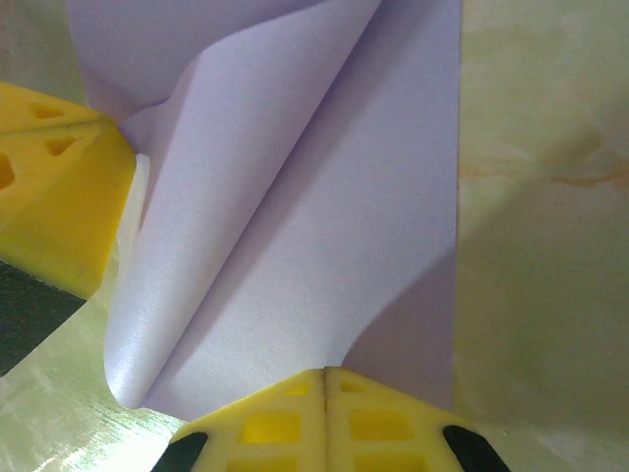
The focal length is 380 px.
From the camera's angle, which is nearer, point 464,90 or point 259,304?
point 464,90

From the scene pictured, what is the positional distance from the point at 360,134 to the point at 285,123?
0.016 metres

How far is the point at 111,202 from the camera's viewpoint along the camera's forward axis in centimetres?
9.2

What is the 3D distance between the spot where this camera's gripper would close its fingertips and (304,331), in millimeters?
14

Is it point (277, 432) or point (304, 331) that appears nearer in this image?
point (277, 432)

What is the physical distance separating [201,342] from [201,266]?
1.00 inches

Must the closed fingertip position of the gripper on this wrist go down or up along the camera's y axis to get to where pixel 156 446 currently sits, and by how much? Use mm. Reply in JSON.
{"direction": "down", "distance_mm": 43}

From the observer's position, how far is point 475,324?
0.074 meters

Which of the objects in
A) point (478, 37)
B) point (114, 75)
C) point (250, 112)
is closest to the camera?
point (478, 37)

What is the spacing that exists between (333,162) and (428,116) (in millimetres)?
21

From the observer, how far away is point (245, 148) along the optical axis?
0.085 meters

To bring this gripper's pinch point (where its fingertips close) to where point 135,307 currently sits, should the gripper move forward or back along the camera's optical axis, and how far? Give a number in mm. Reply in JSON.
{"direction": "forward", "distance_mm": 20}

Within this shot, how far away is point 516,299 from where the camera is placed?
69 millimetres

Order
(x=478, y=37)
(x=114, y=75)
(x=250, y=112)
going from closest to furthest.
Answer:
(x=478, y=37), (x=250, y=112), (x=114, y=75)

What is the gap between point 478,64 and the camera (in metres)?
0.063

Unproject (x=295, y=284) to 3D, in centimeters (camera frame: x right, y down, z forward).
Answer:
(-0.5, 1.1, 9.1)

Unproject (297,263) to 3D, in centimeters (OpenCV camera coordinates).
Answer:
(-0.5, 0.6, 8.9)

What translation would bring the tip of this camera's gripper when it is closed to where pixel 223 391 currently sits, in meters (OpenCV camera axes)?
(-0.030, 0.010, 0.020)

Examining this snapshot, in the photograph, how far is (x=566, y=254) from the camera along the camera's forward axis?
0.209 feet

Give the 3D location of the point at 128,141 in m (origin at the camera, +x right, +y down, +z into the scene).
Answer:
(-0.051, -0.026, 0.103)

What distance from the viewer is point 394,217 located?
0.076 meters

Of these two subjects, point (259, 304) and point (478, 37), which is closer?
point (478, 37)

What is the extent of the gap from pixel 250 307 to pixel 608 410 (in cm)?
7.7

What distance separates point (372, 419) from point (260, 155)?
0.191ft

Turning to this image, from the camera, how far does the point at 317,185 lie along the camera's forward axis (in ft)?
0.268

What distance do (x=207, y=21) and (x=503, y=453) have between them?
112 mm

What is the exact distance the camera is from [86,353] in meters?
0.150
